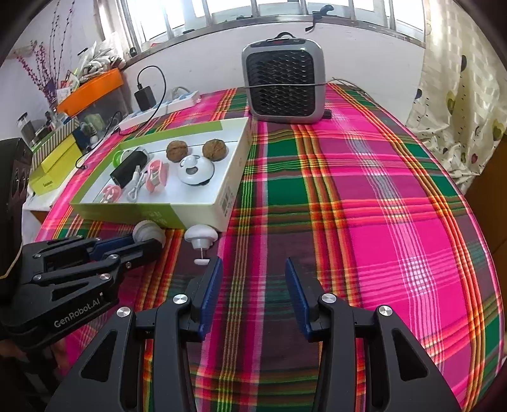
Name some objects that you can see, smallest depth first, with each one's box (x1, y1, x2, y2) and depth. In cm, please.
1. white green box: [70, 118, 252, 231], 13.9 cm
2. white mushroom-shaped knob: [184, 224, 218, 250], 13.9 cm
3. pink plastic clip: [101, 185, 121, 203], 20.6 cm
4. gray space heater: [242, 32, 326, 123], 20.9 cm
5. pink plastic clip: [146, 159, 169, 193], 22.1 cm
6. black cylindrical object: [110, 150, 148, 189], 22.5 cm
7. black power adapter: [134, 83, 157, 112], 40.5 cm
8. white power strip: [118, 91, 201, 131], 40.8 cm

